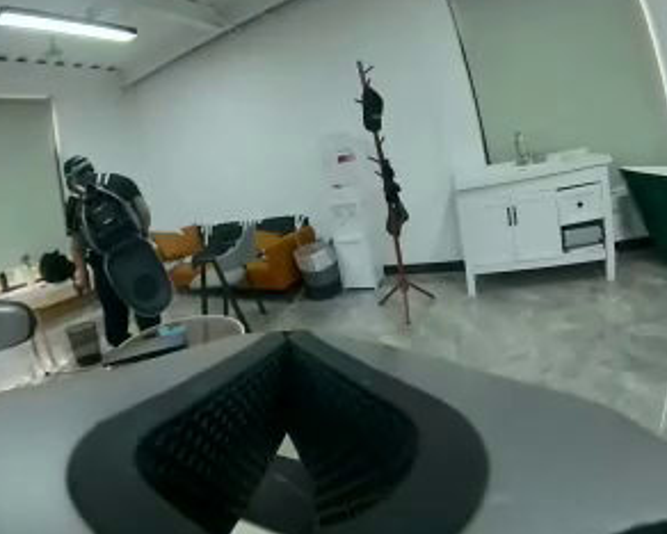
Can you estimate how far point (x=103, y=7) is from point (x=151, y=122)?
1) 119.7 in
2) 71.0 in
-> 2
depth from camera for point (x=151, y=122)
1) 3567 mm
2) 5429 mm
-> 1
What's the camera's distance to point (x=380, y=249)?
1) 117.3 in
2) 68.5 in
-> 1
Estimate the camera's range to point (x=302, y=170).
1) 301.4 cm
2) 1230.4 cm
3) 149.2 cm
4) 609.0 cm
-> 1
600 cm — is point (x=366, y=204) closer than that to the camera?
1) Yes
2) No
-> 1
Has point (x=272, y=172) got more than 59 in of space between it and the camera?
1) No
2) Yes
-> 2
